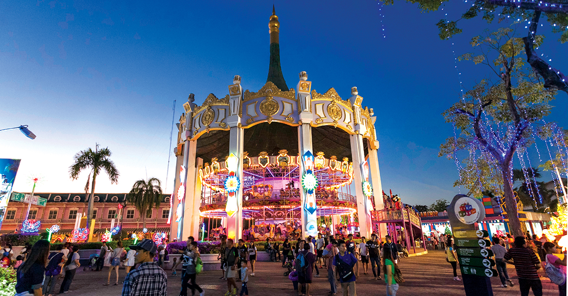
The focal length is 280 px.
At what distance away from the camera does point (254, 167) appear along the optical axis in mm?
29062

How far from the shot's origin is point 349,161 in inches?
1523

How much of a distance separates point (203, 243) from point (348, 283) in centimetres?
1412

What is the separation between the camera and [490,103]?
16422 mm

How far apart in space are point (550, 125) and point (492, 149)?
9.12 feet

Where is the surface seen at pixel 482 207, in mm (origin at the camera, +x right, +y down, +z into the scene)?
(4355, 1315, 6199)

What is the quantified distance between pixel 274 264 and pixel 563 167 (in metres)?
18.7

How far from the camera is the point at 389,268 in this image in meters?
6.91

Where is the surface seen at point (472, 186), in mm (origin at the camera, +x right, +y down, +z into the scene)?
(12080, 2448, 18094)

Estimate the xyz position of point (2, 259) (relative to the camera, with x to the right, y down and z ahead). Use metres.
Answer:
(-9.66, 3.83, 9.68)

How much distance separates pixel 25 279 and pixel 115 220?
178ft

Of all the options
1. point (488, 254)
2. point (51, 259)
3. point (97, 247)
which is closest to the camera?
point (488, 254)

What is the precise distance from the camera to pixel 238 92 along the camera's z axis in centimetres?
2538

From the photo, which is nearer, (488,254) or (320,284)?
(488,254)

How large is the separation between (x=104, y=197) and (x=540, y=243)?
63945 mm

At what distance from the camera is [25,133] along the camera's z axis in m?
14.5

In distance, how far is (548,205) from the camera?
40.3m

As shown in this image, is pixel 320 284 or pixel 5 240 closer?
pixel 320 284

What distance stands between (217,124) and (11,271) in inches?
741

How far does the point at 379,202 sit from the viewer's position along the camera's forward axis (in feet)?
86.9

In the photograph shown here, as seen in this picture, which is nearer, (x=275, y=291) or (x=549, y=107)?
(x=275, y=291)

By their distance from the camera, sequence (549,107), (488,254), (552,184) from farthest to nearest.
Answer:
(552,184), (549,107), (488,254)

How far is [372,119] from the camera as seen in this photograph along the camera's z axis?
31.0 metres
